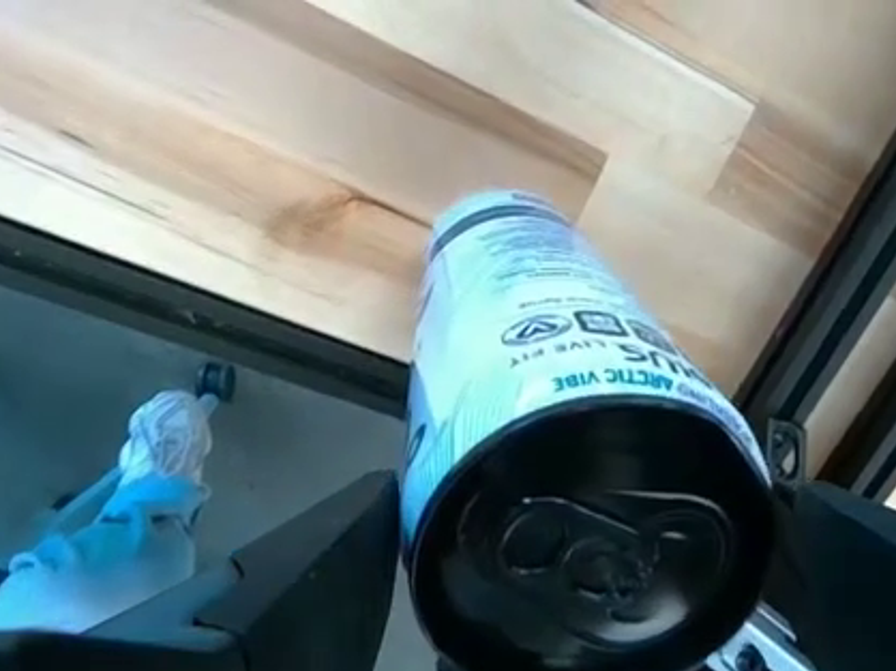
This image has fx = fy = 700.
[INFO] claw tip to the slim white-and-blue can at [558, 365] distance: 0.03 meters.
